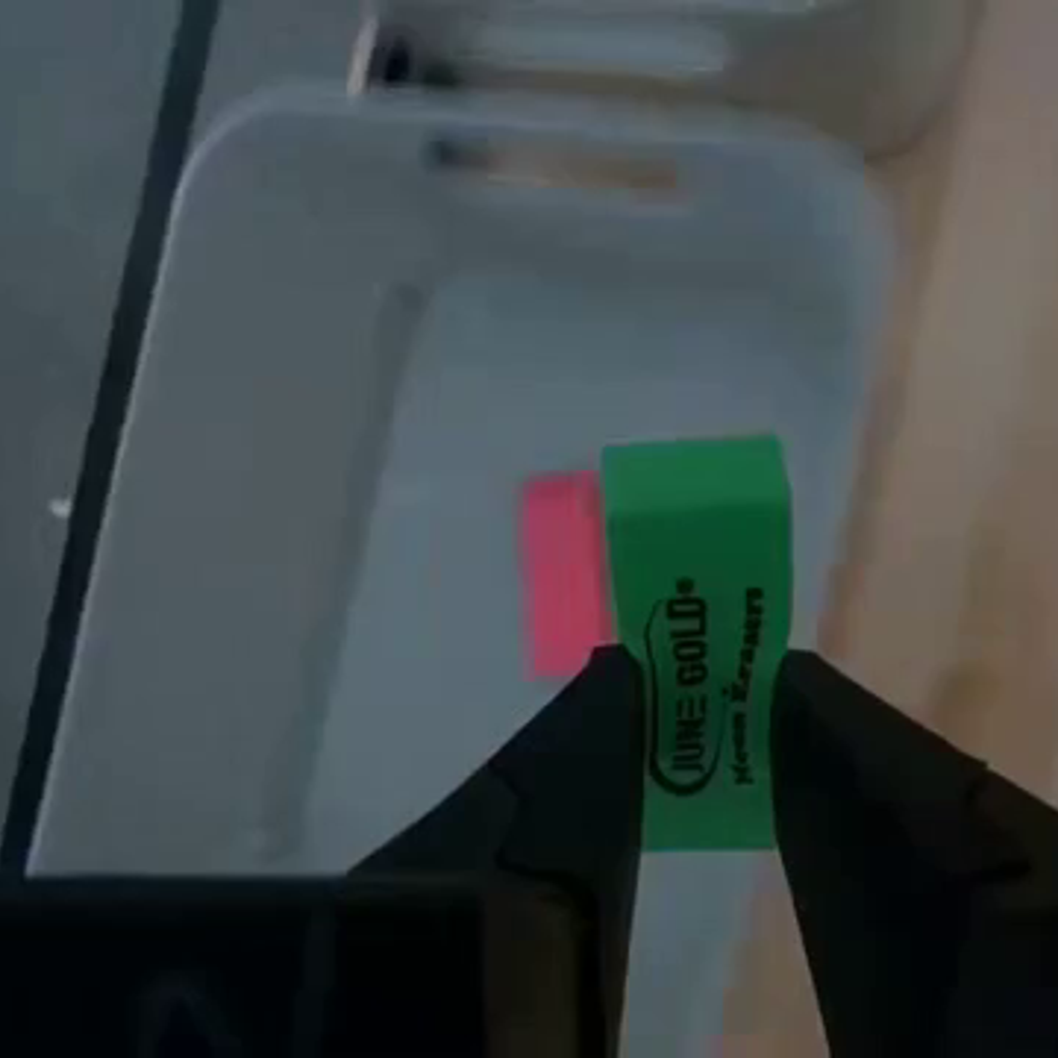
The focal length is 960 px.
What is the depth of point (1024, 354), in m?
0.208
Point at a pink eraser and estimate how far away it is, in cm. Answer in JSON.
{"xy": [565, 603], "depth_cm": 22.7}
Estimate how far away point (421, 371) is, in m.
0.251
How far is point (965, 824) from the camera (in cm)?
6.6
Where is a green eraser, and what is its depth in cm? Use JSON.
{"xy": [697, 495], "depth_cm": 9.4}
